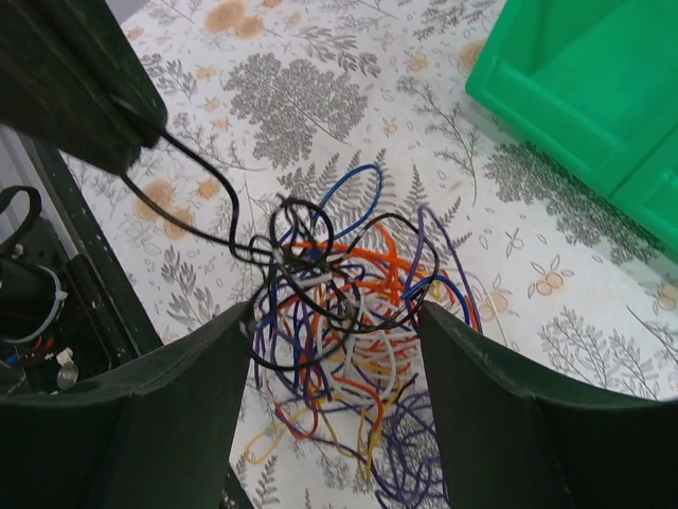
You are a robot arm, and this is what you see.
Is the green tray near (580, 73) less than 40 cm from the gripper's fingertips? Yes or no?
yes
